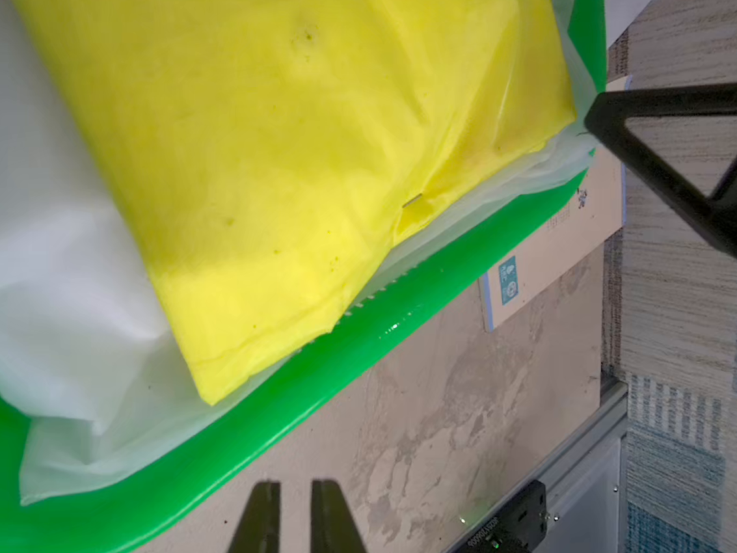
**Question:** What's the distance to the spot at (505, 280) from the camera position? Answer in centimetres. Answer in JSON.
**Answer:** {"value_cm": 41.4}

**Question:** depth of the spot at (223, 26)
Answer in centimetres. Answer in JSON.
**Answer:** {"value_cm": 11.2}

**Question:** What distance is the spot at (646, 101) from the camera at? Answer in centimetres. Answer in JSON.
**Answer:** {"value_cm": 21.5}

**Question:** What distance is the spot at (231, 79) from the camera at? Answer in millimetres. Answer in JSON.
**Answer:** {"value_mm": 116}

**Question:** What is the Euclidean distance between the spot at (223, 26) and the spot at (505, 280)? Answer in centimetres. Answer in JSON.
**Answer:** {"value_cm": 34.7}

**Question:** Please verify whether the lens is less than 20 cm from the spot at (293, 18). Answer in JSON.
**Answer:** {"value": true}

